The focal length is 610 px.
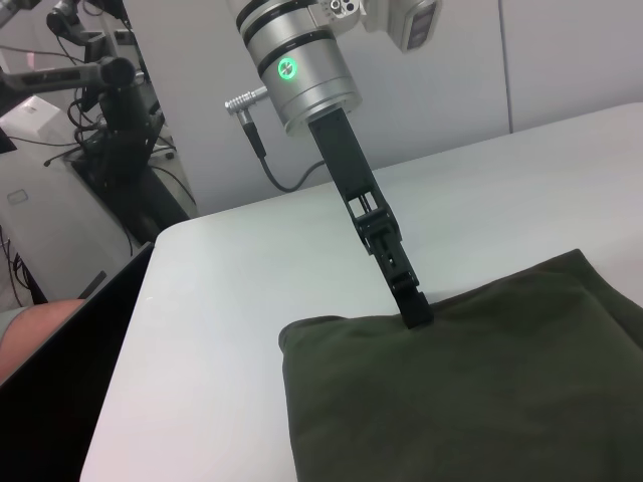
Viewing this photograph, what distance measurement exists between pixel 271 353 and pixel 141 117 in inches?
42.48

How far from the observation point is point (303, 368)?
0.394 meters

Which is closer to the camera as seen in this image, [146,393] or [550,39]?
[146,393]

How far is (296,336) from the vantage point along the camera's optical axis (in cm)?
42.6

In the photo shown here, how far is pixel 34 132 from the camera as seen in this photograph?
150.1 centimetres

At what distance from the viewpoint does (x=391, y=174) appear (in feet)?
2.272

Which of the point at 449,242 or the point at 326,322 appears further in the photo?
the point at 449,242

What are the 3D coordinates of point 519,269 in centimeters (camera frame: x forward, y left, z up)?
(46.2, -14.5, -2.0)

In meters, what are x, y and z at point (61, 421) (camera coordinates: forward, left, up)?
(0.528, 0.228, -0.153)

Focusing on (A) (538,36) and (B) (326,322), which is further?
(A) (538,36)

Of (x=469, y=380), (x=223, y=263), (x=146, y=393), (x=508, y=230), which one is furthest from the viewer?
(x=223, y=263)

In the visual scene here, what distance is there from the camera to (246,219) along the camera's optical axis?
0.673m

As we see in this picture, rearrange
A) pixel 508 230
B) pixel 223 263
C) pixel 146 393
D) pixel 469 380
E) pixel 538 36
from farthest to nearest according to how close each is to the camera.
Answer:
pixel 538 36 > pixel 223 263 > pixel 508 230 > pixel 146 393 > pixel 469 380

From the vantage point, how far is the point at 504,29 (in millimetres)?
690

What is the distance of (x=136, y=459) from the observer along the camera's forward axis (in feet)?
1.228

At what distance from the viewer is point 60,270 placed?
1.647m

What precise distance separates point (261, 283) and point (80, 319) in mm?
171

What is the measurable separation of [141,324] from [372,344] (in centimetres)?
22.0

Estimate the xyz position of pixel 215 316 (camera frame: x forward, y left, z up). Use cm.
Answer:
(50.3, 9.3, -6.1)

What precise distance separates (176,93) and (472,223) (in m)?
0.357

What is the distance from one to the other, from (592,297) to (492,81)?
385 millimetres

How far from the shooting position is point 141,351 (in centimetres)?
48.1

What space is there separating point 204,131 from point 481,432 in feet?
1.619
